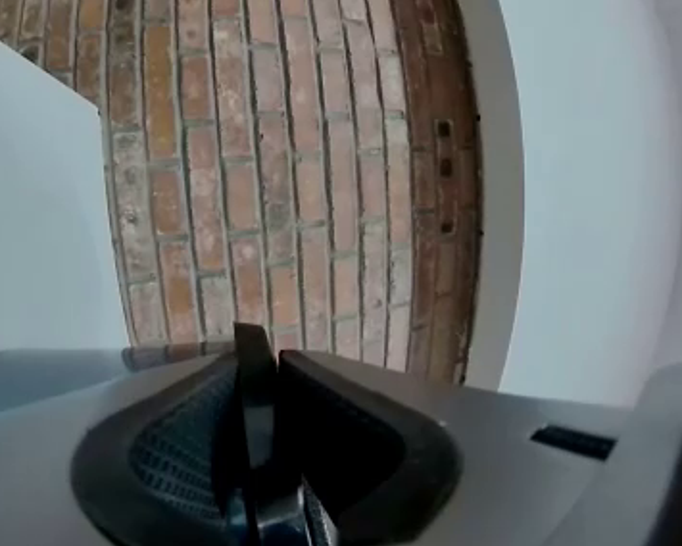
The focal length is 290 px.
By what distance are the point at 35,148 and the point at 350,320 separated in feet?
1.783

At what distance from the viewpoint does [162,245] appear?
39.1 cm

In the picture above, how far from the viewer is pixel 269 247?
1.521 ft

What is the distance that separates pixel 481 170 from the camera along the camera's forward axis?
1.980 feet

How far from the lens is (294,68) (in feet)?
1.305

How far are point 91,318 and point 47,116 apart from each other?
25.5 cm

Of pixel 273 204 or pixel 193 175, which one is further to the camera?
pixel 273 204

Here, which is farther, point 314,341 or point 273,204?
point 314,341

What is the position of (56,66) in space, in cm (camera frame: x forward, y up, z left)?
(23.4, 31.1, 42.9)

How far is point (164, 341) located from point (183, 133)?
348mm

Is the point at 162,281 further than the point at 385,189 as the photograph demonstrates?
No

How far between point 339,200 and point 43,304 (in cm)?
44.1

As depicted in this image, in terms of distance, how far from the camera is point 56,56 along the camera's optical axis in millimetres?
229

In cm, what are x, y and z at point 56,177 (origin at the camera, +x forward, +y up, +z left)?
(20.3, 9.0, 29.8)

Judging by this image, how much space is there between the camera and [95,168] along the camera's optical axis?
0.961 ft

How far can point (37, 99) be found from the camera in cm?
14.6

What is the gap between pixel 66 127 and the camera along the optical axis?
0.682ft

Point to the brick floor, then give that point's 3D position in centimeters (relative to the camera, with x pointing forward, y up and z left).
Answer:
(266, 8), at (34.8, 43.4, 9.8)
